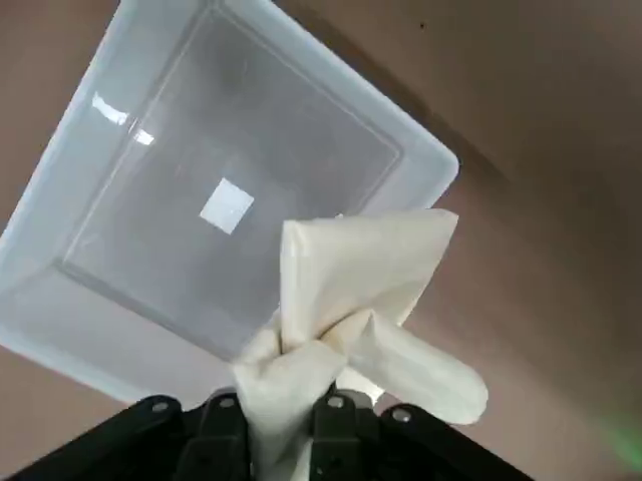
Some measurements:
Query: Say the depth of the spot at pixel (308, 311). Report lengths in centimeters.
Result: about 15.8 cm
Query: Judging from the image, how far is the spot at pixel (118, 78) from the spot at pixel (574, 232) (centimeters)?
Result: about 44.7 cm
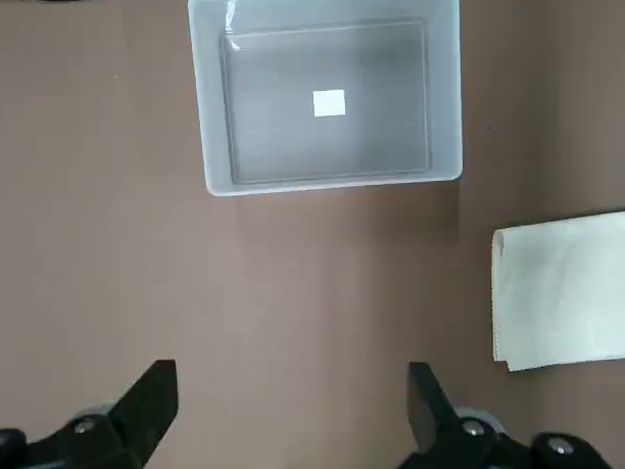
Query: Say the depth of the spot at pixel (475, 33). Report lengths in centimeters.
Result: about 56.8 cm
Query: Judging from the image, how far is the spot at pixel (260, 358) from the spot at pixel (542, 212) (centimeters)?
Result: about 49.3 cm
